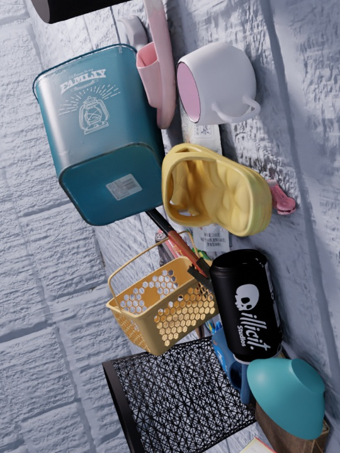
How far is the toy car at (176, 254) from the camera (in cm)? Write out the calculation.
Opposite edges: (156, 232), (203, 275)
Physical size: about 13.3 cm
Size in the image = sqrt((203 - 156)^2 + (275 - 232)^2) = 64 px
Focal length: about 580 px
Distance from the camera = focal length * physical size / size in the image = 580 * 13.3 / 64 = 120.5 cm
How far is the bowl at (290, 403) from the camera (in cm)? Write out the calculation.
Opposite edges: (299, 358), (299, 438)
Physical size: about 10.0 cm
Size in the image = 438 - 358 = 80 px
Distance from the camera = focal length * physical size / size in the image = 580 * 10.0 / 80 = 72.5 cm
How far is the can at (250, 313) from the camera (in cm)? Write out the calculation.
Opposite edges: (234, 250), (259, 359)
Physical size: about 15.5 cm
Size in the image = sqrt((259 - 234)^2 + (359 - 250)^2) = 112 px
Distance from the camera = focal length * physical size / size in the image = 580 * 15.5 / 112 = 80.3 cm
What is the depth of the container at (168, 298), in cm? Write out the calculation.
Opposite edges: (131, 258), (184, 336)
Physical size: about 16.8 cm
Size in the image = sqrt((184 - 131)^2 + (336 - 258)^2) = 94 px
Distance from the camera = focal length * physical size / size in the image = 580 * 16.8 / 94 = 103.7 cm
